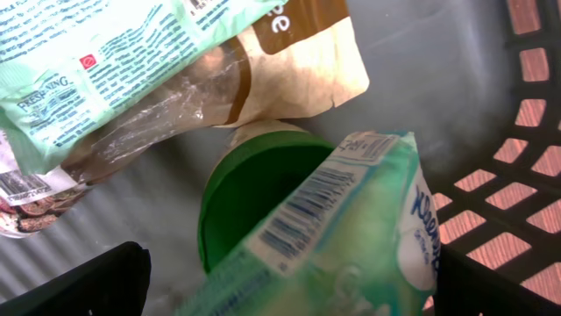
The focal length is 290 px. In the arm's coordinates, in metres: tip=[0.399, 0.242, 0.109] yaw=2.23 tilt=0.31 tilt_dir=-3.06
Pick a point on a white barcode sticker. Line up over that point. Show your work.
White barcode sticker: at (24, 189)
Going straight down, the gripper lands at: (255, 185)
Error right in the image ≈ -0.110 m
Error up in the image ≈ 0.012 m
Image right, in the arm's axes = (cos(yaw), sin(yaw)) = (cos(2.23), sin(2.23)) = (-0.612, 0.790)
Image up, in the arm's axes = (-sin(yaw), cos(yaw)) = (-0.790, -0.612)
Move = error right × image right + error up × image up = -0.110 × (-0.612, 0.790) + 0.012 × (-0.790, -0.612) = (0.058, -0.094) m
Target = tip + move = (0.399, 0.242) + (0.058, -0.094) = (0.457, 0.148) m
Distance to move = √(0.058² + (-0.094)²) = 0.110 m
Lined up before the move (within 0.02 m)? 0.110 ≥ 0.02, so no
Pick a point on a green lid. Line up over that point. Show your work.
Green lid: at (259, 172)
Going straight down, the gripper lands at: (255, 185)
Error right in the image ≈ -0.006 m
Error up in the image ≈ 0.028 m
Image right, in the arm's axes = (cos(yaw), sin(yaw)) = (cos(2.23), sin(2.23)) = (-0.612, 0.790)
Image up, in the arm's axes = (-sin(yaw), cos(yaw)) = (-0.790, -0.612)
Move = error right × image right + error up × image up = -0.006 × (-0.612, 0.790) + 0.028 × (-0.790, -0.612) = (-0.018, -0.022) m
Target = tip + move = (0.399, 0.242) + (-0.018, -0.022) = (0.381, 0.220) m
Distance to move = √((-0.018)² + (-0.022)²) = 0.028 m
Lined up before the move (within 0.02 m)? 0.028 ≥ 0.02, so no
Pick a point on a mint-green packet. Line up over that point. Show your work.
Mint-green packet: at (92, 52)
Going straight down, the gripper lands at: (255, 185)
Error right in the image ≈ -0.067 m
Error up in the image ≈ 0.070 m
Image right, in the arm's axes = (cos(yaw), sin(yaw)) = (cos(2.23), sin(2.23)) = (-0.612, 0.790)
Image up, in the arm's axes = (-sin(yaw), cos(yaw)) = (-0.790, -0.612)
Move = error right × image right + error up × image up = -0.067 × (-0.612, 0.790) + 0.070 × (-0.790, -0.612) = (-0.014, -0.096) m
Target = tip + move = (0.399, 0.242) + (-0.014, -0.096) = (0.385, 0.146) m
Distance to move = √((-0.014)² + (-0.096)²) = 0.097 m
Lined up before the move (within 0.02 m)? 0.097 ≥ 0.02, so no
